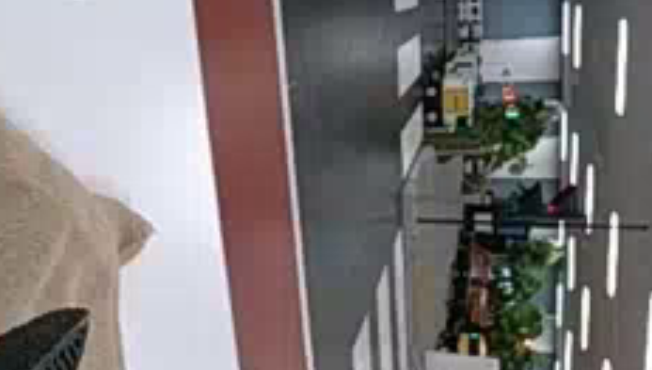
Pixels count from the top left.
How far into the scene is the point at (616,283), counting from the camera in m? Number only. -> 8.26
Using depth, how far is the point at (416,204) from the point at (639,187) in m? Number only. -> 2.70
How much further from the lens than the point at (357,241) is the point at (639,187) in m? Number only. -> 2.47
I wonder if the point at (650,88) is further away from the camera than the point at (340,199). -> yep
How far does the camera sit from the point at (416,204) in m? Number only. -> 7.05
